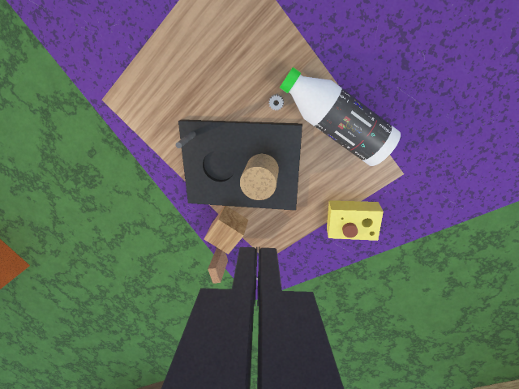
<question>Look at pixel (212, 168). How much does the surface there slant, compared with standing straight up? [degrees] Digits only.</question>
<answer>90</answer>
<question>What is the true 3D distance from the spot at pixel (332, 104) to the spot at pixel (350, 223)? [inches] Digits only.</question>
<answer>8</answer>
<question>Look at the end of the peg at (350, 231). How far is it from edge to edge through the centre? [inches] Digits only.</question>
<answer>1</answer>
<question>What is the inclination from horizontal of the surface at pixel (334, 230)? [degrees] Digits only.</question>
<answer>0</answer>
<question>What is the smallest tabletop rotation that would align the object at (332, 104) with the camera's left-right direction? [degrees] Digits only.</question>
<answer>33</answer>
